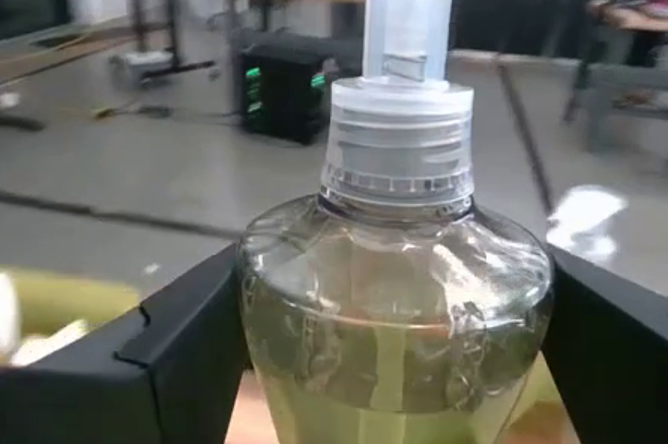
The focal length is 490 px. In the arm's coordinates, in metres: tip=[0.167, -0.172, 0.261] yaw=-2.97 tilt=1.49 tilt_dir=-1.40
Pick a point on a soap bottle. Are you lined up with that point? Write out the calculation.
Soap bottle: pixel (391, 300)
Spot straight below the gripper: (398, 258)
Error right in the picture: about -0.005 m
Error up in the picture: about -0.028 m
Picture right, in the arm's axes = (cos(yaw), sin(yaw)) = (cos(-2.97), sin(-2.97)) = (-0.985, -0.171)
Picture up, in the arm's axes = (-sin(yaw), cos(yaw)) = (0.171, -0.985)
Move = error right * picture right + error up * picture up = -0.005 * (-0.985, -0.171) + (-0.028) * (0.171, -0.985) = (0.000, 0.028) m
New position = tip + move = (0.167, -0.172) + (0.000, 0.028) = (0.167, -0.144) m
Distance to move = sqrt(0.000^2 + 0.028^2) = 0.028 m
Lined up (within 0.02 m)? 0.028 >= 0.02, so no
